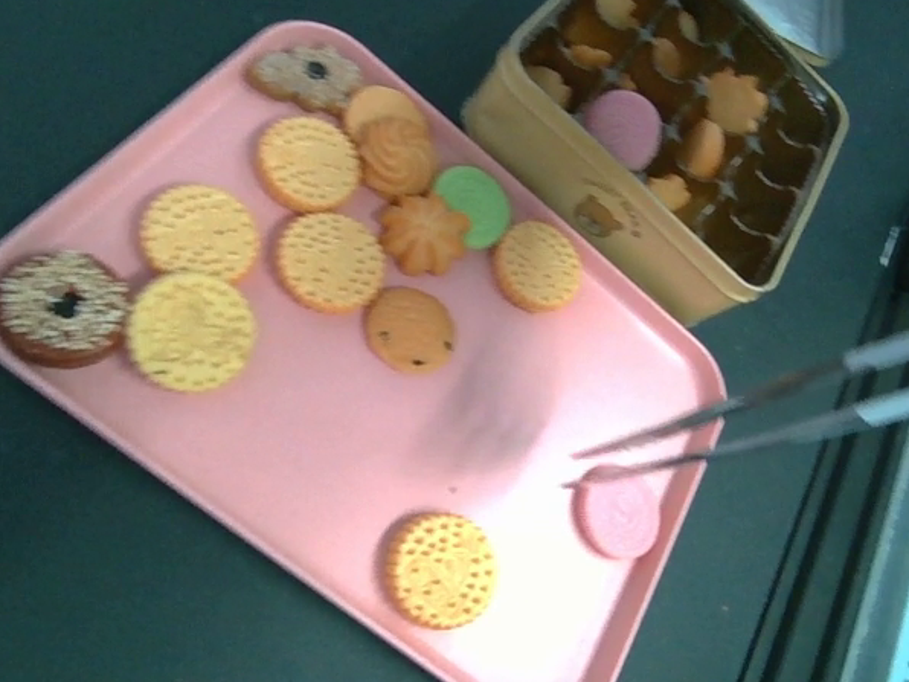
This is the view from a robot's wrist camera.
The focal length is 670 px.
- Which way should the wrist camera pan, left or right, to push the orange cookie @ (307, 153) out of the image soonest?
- Right.
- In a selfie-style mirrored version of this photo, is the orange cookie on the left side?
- No.
